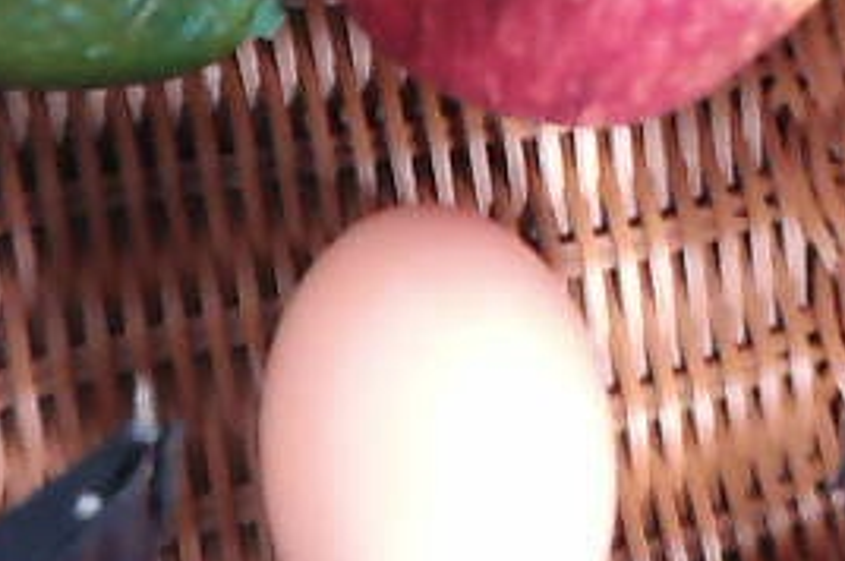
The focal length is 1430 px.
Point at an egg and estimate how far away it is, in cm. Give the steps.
Pixel: (439, 464)
Endpoints: (260, 461), (613, 461)
Span in the image = 613 − 260 = 353 px
True span ≈ 4.2 cm
Distance from the camera = focal length × true span / span in the image = 1430 × 4.2 / 353 = 17.0 cm
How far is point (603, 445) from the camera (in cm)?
17.2
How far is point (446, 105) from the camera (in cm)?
20.7
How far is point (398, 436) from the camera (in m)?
0.162
